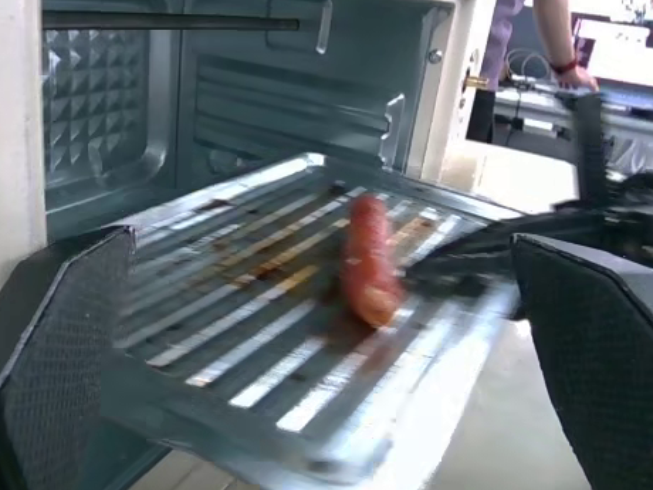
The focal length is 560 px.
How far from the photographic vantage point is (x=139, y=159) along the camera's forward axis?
40.5 cm

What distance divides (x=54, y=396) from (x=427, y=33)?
318 mm

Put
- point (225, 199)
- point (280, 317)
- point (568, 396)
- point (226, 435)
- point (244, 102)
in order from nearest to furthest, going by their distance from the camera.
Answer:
point (568, 396) → point (226, 435) → point (280, 317) → point (225, 199) → point (244, 102)

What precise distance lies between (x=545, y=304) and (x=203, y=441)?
3.13 inches

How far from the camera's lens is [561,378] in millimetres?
90

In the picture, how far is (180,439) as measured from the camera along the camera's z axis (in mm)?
127

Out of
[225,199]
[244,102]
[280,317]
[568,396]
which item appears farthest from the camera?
[244,102]

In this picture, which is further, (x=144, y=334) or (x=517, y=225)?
(x=517, y=225)

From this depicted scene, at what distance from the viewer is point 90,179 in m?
0.373

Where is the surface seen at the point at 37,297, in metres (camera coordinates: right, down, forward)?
(-0.037, 0.007, 0.069)

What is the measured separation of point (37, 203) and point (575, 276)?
9.7cm

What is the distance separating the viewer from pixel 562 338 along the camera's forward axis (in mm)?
90

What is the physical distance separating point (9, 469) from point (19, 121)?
2.56 inches

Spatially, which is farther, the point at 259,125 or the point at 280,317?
the point at 259,125

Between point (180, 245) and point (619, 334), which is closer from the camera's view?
point (619, 334)

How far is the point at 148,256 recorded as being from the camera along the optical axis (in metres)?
0.210

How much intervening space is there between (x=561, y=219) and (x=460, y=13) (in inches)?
6.19

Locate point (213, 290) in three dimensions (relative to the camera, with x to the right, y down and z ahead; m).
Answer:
(-0.040, 0.016, 0.198)

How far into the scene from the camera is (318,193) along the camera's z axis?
0.962 ft

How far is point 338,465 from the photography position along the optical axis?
129 mm

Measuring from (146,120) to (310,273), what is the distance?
24.5 centimetres

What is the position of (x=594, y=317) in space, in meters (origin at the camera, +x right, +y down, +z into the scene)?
(0.037, 0.010, 0.082)

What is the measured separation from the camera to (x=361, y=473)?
12.7 cm
